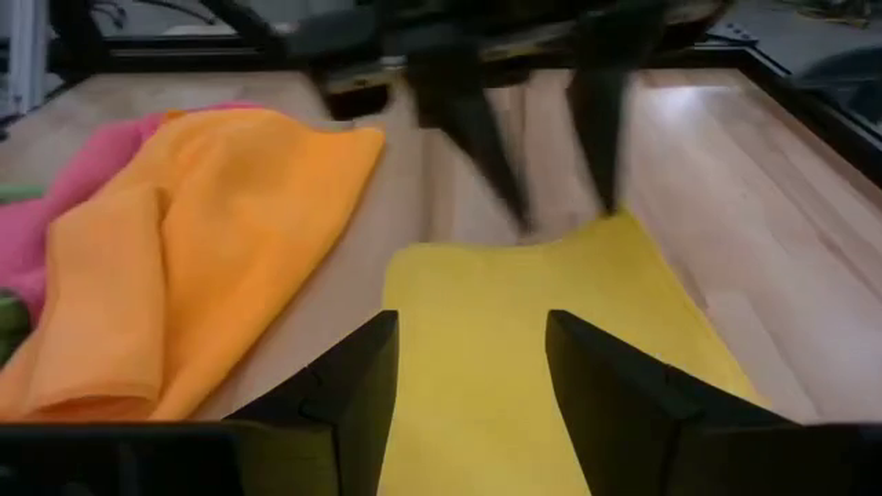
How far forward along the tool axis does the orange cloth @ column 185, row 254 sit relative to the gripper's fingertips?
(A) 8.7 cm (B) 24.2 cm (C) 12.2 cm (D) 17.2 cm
(C)
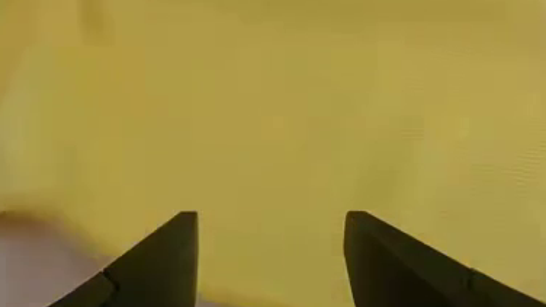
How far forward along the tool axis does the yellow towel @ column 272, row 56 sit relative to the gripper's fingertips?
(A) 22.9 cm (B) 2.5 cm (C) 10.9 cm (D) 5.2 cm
(C)
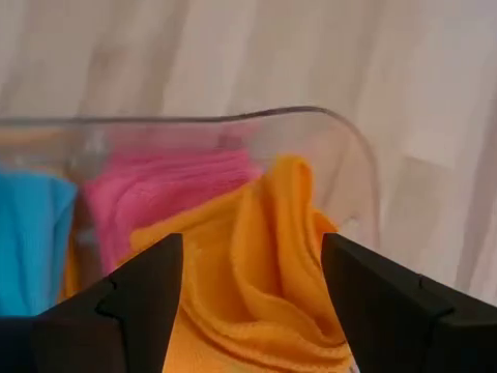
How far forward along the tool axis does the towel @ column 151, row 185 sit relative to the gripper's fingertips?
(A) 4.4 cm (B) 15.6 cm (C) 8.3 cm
(C)
